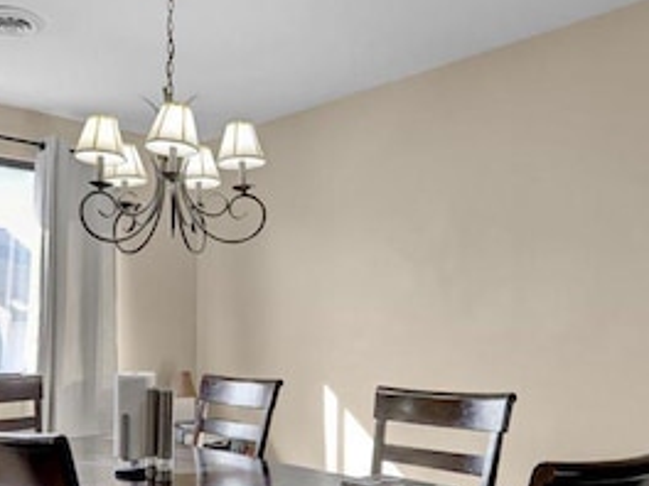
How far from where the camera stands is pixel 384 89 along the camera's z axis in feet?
12.8

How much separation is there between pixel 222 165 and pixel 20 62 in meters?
1.41

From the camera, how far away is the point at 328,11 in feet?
9.90

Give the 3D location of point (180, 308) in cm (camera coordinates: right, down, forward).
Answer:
(-93, 43, 467)

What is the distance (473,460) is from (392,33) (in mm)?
1823

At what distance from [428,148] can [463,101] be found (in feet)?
0.85

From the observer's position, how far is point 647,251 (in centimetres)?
292

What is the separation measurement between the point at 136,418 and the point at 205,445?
2.94 feet

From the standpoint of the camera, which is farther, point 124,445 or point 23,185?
point 23,185

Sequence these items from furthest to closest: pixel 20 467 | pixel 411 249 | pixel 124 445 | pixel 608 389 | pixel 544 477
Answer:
1. pixel 411 249
2. pixel 608 389
3. pixel 124 445
4. pixel 20 467
5. pixel 544 477

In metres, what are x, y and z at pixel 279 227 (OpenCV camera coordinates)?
(-0.28, -0.08, 4.35)

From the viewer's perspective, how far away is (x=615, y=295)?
2980mm

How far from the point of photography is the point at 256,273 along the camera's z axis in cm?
444

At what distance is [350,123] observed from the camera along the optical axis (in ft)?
13.2

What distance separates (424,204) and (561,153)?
69 centimetres

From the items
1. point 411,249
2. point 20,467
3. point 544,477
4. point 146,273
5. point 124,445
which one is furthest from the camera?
point 146,273

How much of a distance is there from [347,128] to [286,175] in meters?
0.50

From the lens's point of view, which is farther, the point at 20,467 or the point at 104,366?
the point at 104,366

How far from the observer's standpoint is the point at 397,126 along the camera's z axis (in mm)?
3813

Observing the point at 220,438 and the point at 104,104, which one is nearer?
the point at 220,438

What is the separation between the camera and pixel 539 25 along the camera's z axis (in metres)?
3.22

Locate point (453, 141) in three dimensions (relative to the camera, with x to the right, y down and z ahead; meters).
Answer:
(0.58, -0.45, 3.58)

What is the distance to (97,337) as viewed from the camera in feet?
13.3
